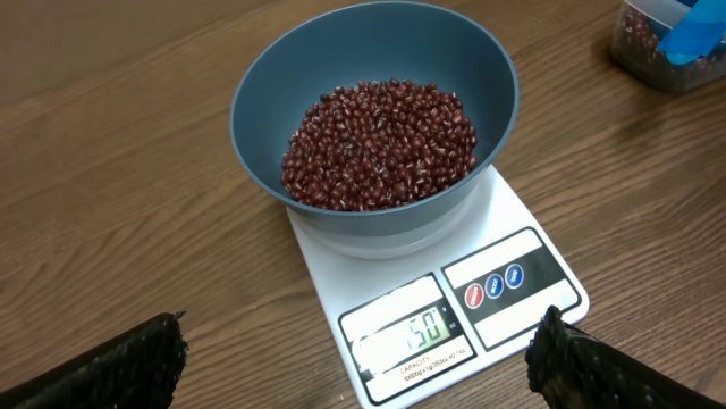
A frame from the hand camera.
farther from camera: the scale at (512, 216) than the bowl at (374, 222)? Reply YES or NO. YES
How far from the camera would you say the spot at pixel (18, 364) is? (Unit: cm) 26.7 centimetres
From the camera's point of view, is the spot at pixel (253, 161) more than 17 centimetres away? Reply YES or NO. YES
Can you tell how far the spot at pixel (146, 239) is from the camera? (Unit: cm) 30.8 centimetres
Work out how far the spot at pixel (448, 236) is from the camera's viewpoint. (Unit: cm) 24.5 centimetres
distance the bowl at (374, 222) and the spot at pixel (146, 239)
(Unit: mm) 225 millimetres
